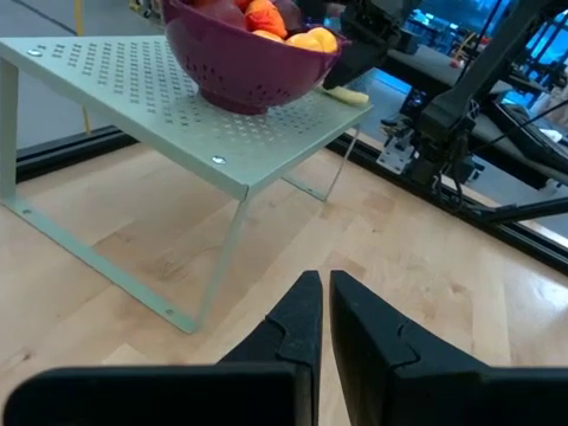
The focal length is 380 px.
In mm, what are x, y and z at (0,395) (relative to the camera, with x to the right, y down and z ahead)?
(-175, 113, 234)

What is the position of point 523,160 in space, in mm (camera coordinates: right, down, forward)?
(606, -133, 957)

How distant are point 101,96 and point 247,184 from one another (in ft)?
0.416

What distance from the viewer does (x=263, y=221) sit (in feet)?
1.558

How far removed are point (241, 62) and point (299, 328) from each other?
0.240 metres

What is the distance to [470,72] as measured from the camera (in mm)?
615

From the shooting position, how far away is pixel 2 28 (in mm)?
2784

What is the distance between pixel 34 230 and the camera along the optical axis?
0.347 meters

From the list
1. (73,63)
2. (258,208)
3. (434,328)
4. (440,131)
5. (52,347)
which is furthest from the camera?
(440,131)

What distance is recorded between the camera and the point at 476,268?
1.834 ft

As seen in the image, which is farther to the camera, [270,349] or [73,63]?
[73,63]

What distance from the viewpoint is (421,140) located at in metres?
0.682

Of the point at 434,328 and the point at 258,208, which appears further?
the point at 258,208

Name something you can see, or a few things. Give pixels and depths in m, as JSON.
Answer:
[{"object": "purple bowl", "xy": [243, 65], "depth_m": 0.273}]

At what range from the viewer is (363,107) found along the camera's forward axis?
477mm

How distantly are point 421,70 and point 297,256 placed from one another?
0.823 meters

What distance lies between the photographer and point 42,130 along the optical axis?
2004 mm

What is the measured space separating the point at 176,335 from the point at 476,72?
594 mm
